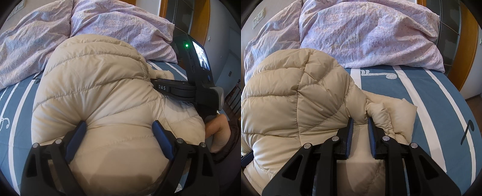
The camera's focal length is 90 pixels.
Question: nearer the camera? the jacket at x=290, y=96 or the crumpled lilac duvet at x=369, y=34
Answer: jacket

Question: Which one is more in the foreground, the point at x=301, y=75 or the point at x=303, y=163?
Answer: point at x=303, y=163

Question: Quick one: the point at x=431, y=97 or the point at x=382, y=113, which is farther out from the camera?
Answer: point at x=431, y=97

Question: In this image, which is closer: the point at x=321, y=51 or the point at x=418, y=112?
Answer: point at x=321, y=51

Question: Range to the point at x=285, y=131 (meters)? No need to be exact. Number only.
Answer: 0.07

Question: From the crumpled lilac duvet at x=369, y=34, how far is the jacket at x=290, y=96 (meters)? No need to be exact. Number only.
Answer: 0.24

